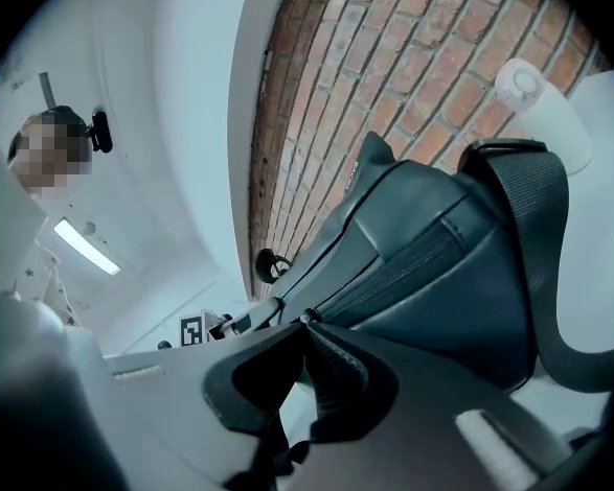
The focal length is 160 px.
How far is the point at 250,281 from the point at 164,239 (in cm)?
186.5

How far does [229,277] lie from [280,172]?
229.9 centimetres

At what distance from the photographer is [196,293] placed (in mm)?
2405

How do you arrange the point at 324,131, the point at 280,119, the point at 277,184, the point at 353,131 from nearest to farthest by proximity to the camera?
the point at 353,131
the point at 324,131
the point at 280,119
the point at 277,184

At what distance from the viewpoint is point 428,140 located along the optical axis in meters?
0.24

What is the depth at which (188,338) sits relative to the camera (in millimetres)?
204

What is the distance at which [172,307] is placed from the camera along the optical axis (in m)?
2.14

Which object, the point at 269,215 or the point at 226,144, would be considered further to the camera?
the point at 269,215

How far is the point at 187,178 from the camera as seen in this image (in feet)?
3.59

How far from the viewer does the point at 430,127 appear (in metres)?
0.22

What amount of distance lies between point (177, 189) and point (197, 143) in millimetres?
1763

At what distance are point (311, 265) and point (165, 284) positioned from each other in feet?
11.13

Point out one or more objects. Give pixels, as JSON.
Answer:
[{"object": "wide strap", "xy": [535, 223]}]

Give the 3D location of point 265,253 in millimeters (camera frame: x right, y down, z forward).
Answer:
(-191, 36, 706)

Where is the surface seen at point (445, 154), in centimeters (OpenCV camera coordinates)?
(27.4, -18.5, 22.7)

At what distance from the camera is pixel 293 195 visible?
60.5 centimetres

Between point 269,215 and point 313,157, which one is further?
point 269,215

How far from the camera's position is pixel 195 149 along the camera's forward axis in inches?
27.25
